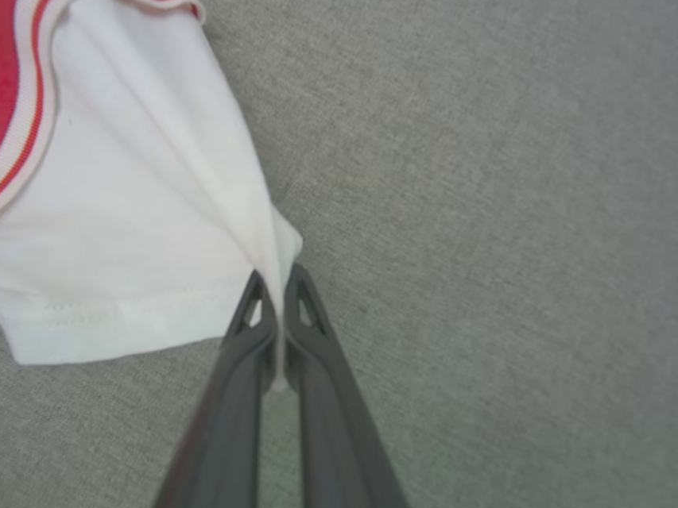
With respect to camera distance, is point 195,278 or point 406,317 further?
point 406,317

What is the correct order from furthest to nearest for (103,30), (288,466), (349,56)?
(349,56) > (288,466) > (103,30)

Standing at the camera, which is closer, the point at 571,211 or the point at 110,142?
the point at 110,142

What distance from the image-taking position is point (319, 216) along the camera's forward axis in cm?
14.5

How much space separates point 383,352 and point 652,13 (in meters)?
0.221

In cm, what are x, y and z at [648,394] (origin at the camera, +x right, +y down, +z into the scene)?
(12.3, 5.7, 17.1)

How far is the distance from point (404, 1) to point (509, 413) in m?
0.172

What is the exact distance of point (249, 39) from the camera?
0.487ft

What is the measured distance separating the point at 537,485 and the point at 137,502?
5.70 inches

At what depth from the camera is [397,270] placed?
5.89 inches

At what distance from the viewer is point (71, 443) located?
0.384 ft

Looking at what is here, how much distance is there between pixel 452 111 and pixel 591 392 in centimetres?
12.3

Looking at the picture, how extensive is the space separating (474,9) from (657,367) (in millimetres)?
169

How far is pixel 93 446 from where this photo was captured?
11.9 cm

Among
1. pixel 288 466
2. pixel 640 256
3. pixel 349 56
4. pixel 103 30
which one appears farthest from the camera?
pixel 640 256

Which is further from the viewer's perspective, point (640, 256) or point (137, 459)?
point (640, 256)

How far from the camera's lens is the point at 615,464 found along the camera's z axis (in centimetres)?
16.3

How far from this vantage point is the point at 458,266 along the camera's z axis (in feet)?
0.512

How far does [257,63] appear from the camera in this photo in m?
0.147

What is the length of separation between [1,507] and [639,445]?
23.8 centimetres

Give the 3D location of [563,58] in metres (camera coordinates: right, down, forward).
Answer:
(0.099, -0.088, 0.186)

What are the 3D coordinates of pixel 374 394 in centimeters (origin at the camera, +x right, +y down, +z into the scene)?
(1.2, 5.0, 14.2)

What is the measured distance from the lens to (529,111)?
0.575ft
